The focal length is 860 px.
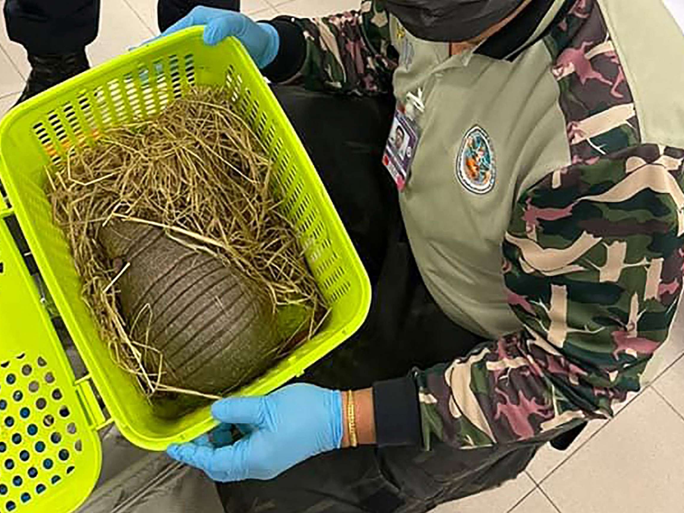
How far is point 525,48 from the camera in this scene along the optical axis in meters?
0.78

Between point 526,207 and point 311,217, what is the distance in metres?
0.24

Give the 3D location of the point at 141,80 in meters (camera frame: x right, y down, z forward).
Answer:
(-0.23, -0.20, 0.98)

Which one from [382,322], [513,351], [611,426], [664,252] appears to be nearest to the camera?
[664,252]

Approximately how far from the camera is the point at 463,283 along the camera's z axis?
950 mm

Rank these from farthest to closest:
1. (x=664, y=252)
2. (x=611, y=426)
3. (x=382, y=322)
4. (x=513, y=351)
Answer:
(x=611, y=426), (x=382, y=322), (x=513, y=351), (x=664, y=252)

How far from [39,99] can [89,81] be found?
58 mm

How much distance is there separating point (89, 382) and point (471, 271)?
0.42m

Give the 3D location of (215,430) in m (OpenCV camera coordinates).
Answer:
(-0.14, 0.19, 0.96)

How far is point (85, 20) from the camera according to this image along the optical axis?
143 cm

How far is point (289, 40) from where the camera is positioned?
3.58 feet

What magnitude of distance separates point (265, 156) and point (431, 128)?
20cm

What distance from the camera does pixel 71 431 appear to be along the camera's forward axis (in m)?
0.90

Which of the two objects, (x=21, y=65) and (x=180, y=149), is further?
(x=21, y=65)

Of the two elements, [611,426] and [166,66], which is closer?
[166,66]

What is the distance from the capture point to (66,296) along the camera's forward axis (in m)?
0.85

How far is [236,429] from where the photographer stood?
3.21 feet

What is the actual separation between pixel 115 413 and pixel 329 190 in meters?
0.42

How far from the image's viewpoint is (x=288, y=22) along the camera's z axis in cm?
112

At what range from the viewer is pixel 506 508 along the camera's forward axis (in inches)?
53.8

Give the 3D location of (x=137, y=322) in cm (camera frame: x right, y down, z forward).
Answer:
(-22, 7, 92)

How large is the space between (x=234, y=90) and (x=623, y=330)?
508 millimetres

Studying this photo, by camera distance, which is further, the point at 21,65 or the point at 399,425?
the point at 21,65
